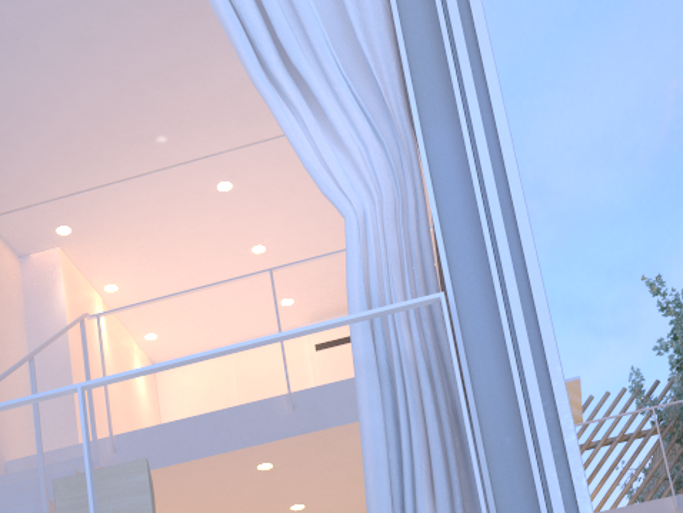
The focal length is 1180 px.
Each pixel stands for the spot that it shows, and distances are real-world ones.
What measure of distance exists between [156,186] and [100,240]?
1.32 ft

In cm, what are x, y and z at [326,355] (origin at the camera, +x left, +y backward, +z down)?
(7, -570, 46)

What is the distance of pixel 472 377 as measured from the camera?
2054 mm

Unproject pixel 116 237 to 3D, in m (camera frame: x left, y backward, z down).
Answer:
(0.91, -5.02, -0.06)

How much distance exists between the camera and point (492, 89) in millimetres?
2243

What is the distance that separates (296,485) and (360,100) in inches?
89.7

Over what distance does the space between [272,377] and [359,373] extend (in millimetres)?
3613

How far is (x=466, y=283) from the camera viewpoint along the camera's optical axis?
215 cm

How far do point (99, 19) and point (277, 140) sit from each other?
2.80 ft

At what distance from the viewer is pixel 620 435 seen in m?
7.87

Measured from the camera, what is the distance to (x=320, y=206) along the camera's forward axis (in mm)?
5055

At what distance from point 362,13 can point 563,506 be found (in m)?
1.12

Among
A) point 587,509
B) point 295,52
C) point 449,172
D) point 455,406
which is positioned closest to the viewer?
point 587,509

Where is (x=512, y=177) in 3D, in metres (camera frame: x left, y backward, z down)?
(-0.29, -2.15, -0.12)

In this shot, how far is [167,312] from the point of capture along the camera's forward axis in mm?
5540

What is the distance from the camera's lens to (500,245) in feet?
6.85

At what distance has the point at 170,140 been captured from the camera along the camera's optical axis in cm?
458

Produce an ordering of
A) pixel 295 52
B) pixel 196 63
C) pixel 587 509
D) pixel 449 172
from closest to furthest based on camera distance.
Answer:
pixel 587 509 → pixel 449 172 → pixel 295 52 → pixel 196 63

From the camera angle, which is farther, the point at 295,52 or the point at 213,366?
the point at 213,366

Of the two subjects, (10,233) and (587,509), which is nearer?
(587,509)

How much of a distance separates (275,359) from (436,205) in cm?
364

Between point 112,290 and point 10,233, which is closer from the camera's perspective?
point 10,233

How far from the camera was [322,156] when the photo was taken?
240 cm
